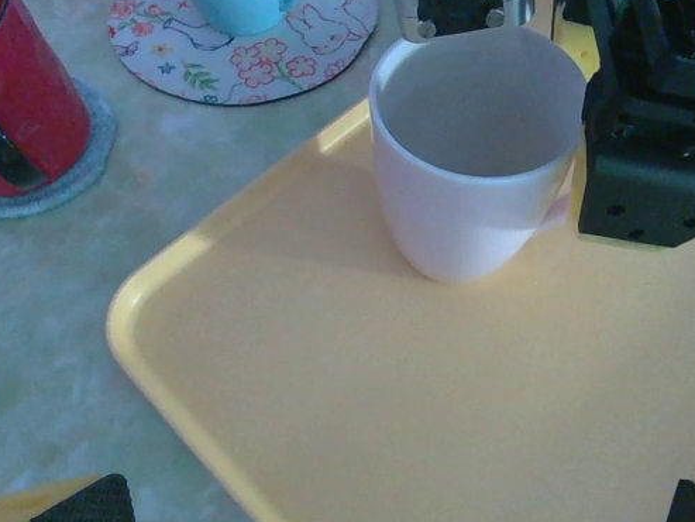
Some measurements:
* **the floral coaster at 162,40 lateral side relative to the gripper:** Left
* **the tray at 464,456 lateral side relative to the gripper:** Right
* **the white cup at 477,110 lateral side relative to the gripper:** Right
* **vertical error from the tool axis to the floral coaster at 162,40, wrist view:** Up: 0.044 metres
